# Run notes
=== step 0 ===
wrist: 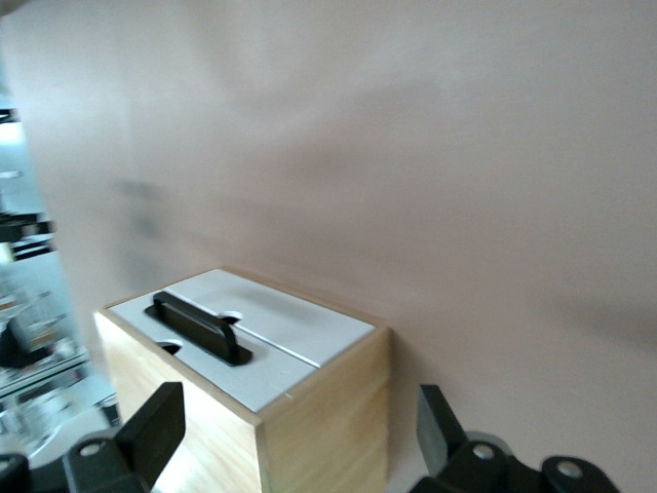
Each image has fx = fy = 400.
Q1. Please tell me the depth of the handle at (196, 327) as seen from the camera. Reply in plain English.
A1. It's about 0.446 metres away.

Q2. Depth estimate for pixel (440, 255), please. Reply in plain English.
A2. Roughly 0.402 metres from the viewpoint.

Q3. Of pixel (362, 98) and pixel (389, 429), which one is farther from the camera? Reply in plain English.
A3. It would be pixel (389, 429).

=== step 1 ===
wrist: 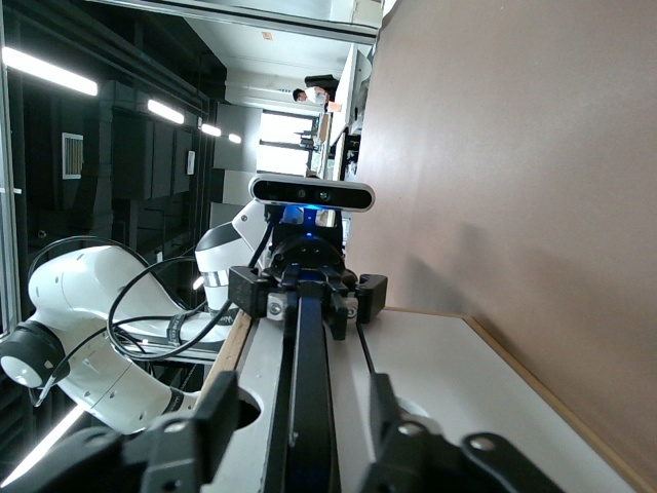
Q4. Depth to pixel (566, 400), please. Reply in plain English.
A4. Looks like 0.233 metres.

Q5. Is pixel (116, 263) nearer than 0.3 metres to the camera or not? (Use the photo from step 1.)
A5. no

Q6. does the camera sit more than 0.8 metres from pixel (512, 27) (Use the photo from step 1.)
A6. no

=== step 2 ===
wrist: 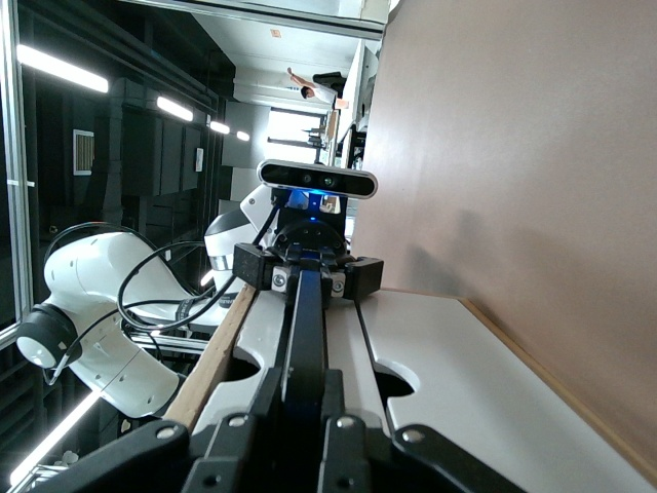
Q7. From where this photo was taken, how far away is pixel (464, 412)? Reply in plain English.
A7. 0.179 metres from the camera.

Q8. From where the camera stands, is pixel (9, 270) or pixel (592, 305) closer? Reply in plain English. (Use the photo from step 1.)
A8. pixel (592, 305)

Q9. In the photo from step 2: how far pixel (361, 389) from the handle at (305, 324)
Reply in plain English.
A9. ~0.041 metres

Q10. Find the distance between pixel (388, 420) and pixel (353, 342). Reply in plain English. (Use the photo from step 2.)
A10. Estimated: 0.071 metres.

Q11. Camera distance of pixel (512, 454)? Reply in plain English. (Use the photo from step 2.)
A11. Maybe 0.155 metres.

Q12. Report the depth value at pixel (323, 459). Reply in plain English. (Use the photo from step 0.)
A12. Close to 0.416 metres.

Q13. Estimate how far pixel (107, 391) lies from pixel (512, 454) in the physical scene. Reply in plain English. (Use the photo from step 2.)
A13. About 0.715 metres.

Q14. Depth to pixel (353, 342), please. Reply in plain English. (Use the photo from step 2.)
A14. 0.237 metres or so.

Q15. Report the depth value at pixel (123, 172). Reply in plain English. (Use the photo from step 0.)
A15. About 0.847 metres.

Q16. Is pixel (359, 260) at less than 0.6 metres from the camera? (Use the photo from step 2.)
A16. yes

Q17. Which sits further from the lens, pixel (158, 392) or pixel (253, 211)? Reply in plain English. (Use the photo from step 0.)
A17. Pixel (253, 211), I'd say.

